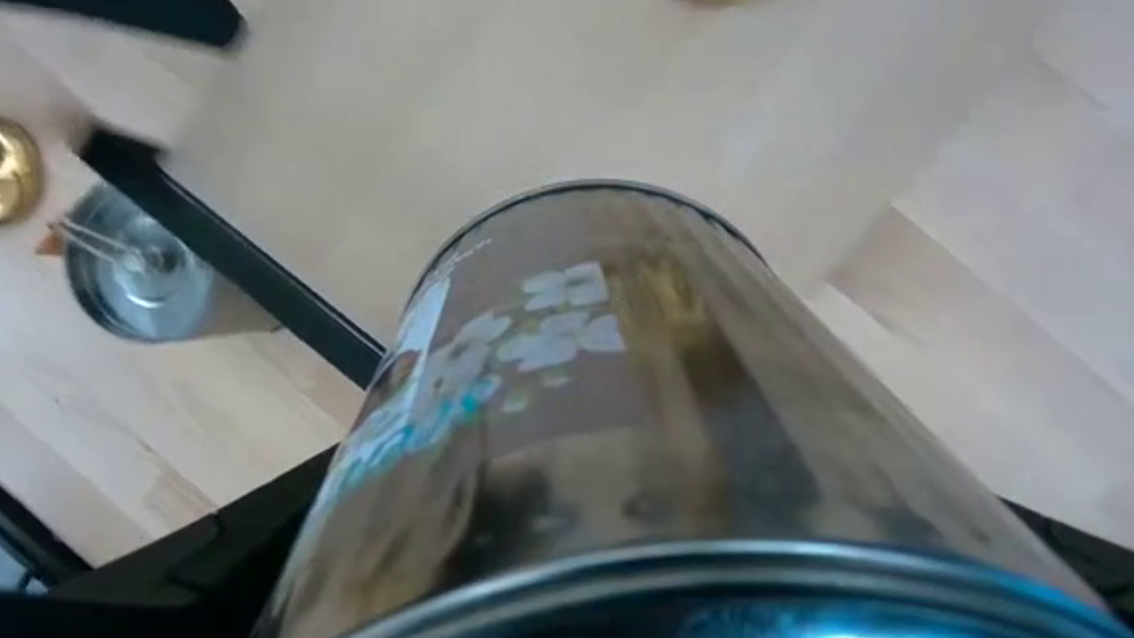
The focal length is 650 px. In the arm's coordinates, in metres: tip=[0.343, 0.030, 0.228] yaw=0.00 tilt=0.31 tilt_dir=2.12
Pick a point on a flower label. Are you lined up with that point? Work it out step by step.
Flower label: pixel (541, 358)
Where the gripper would land: (614, 460)
Offset right in the image ≈ -0.006 m
Offset up in the image ≈ 0.021 m
Image right, in the arm's axes = (cos(yaw), sin(yaw)) = (cos(0.00), sin(0.00)) = (1.000, 0.000)
Image up, in the arm's axes = (-sin(yaw), cos(yaw)) = (0.000, 1.000)
Move = offset right * image right + offset up * image up = -0.006 * (1.000, 0.000) + 0.021 * (0.000, 1.000) = (-0.006, 0.021) m
Target = tip + move = (0.343, 0.030) + (-0.006, 0.021) = (0.337, 0.051) m
Length of the move = sqrt((-0.006)^2 + 0.021^2) = 0.022 m
Lined up (within 0.02 m)? 0.022 >= 0.02, so no
